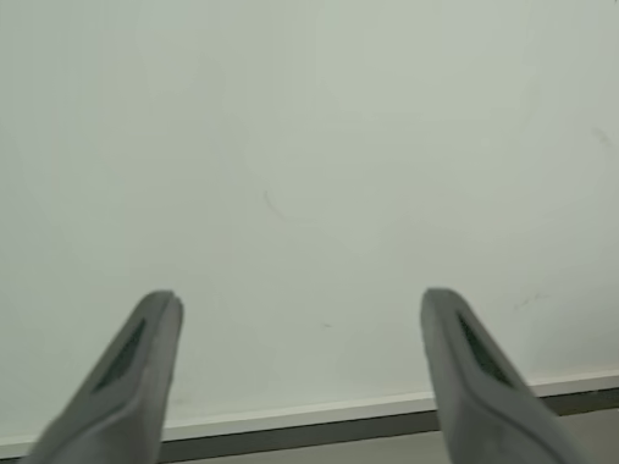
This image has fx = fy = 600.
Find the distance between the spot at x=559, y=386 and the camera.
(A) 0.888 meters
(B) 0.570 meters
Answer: A
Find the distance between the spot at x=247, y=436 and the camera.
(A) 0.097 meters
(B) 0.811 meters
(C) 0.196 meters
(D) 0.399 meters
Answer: B
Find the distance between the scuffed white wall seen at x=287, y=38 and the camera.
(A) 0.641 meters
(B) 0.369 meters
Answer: A
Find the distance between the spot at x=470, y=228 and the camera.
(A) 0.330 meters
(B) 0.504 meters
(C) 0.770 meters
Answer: C
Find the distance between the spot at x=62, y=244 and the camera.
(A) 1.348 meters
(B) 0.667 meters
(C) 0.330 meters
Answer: B
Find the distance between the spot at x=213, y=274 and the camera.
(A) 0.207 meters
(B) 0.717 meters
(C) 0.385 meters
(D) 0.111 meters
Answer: B
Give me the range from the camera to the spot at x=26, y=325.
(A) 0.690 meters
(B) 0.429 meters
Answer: A
